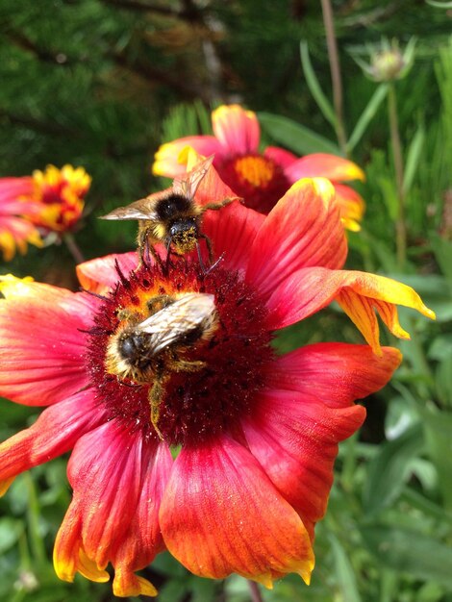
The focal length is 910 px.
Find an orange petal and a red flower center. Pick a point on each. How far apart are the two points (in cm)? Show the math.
Orange petal: pixel (348, 296), depth ≈ 13.5 cm
Red flower center: pixel (217, 355), depth ≈ 14.0 cm
Gap across the image ≈ 2.1 cm
Depth gap = 14.0 - 13.5 = 0.5 cm
Total distance = sqrt(gap across the image^2 + depth gap^2) = sqrt(2.1^2 + 0.5^2) = 2.2 cm
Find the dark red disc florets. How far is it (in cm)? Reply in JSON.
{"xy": [255, 180], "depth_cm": 19.2}
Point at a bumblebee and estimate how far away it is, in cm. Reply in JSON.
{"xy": [161, 344], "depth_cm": 12.5}
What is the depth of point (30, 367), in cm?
14.9
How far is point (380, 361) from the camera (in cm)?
13.9
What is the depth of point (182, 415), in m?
0.140
